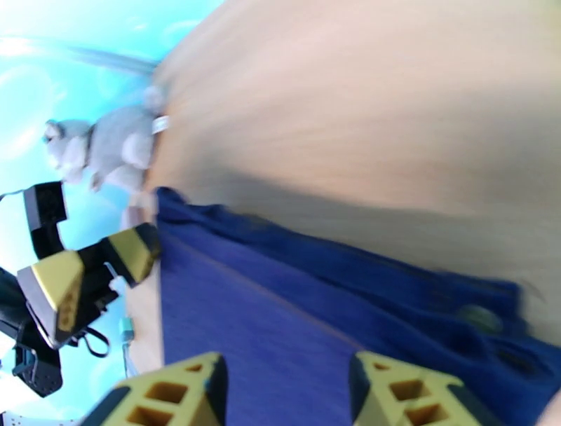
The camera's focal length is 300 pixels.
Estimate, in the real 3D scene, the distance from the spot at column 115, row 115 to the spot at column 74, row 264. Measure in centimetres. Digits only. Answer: 37.1
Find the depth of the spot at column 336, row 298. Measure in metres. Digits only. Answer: 0.151
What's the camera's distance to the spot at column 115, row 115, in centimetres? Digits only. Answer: 41.5
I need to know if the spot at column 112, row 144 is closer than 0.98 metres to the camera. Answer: yep
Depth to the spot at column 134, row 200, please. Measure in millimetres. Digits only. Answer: 551
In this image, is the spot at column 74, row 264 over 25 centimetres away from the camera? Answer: nope
